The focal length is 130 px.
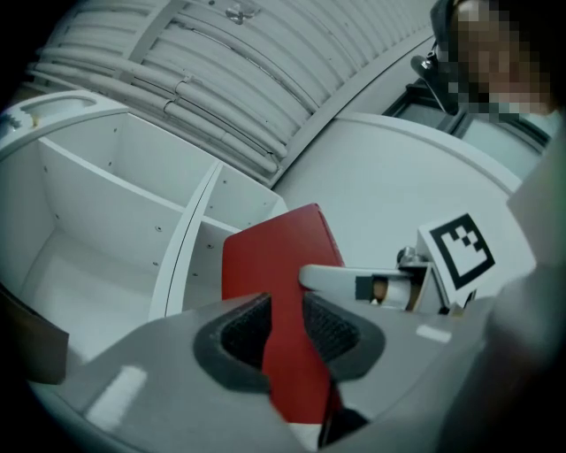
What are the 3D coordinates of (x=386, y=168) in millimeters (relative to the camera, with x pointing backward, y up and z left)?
(-581, 304, -529)

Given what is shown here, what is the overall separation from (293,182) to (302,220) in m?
1.115

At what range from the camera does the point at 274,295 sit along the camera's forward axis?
144 mm

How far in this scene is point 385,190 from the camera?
1.823 ft

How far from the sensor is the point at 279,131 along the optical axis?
1256 millimetres

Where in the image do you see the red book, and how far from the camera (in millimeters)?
(274, 257), 167 millimeters

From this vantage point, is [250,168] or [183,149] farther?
[250,168]

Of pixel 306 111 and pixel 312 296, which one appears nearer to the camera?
pixel 312 296

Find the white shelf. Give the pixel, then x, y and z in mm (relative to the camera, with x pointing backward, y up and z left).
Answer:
(191,238), at (-166, -19, 136)

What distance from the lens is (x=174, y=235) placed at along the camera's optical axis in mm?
150

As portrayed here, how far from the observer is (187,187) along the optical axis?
429 millimetres

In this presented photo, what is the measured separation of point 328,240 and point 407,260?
8.4 centimetres

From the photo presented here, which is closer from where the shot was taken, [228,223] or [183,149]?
[183,149]

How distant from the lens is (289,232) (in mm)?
177

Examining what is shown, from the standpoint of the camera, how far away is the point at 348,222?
2.164 ft

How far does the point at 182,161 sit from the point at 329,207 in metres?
0.766

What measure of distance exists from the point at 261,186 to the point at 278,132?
112.3 cm

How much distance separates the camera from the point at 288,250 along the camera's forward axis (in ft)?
0.541

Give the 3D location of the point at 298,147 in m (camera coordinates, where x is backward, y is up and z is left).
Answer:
(-1.205, 0.775, -0.117)
